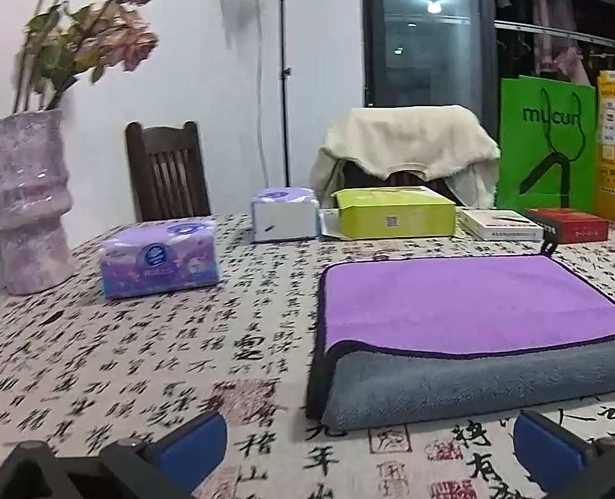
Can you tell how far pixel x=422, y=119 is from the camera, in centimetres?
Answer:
Maybe 154.5 centimetres.
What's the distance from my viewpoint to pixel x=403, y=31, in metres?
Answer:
Maybe 2.103 metres.
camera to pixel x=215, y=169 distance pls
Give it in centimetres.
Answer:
Approximately 164.2 centimetres.
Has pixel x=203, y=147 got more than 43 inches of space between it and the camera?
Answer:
yes
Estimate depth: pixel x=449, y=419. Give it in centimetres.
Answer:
Close to 23.6 centimetres.
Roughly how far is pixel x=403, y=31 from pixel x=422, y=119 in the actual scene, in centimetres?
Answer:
Around 87.0 centimetres.
